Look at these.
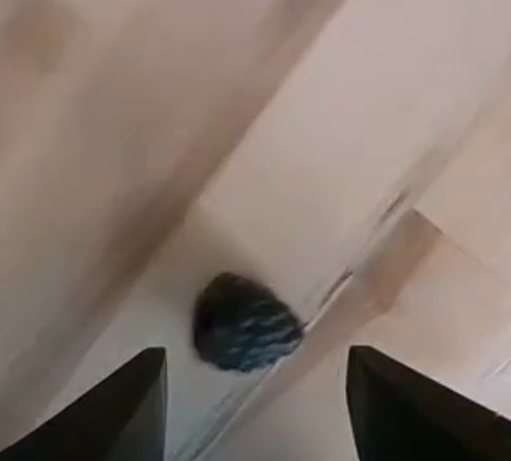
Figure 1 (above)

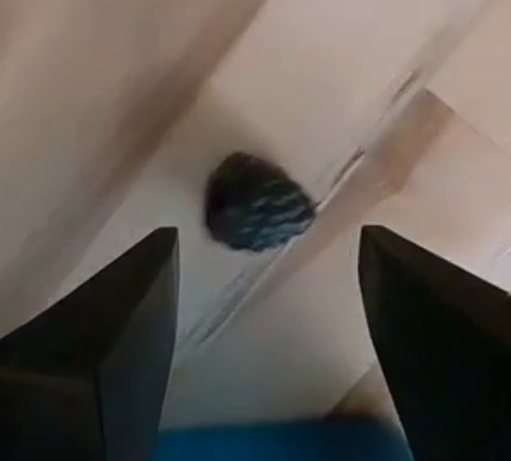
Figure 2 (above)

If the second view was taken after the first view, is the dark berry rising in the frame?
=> Yes
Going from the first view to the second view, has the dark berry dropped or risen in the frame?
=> Risen
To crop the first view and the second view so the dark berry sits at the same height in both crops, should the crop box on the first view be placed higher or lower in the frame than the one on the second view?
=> Lower
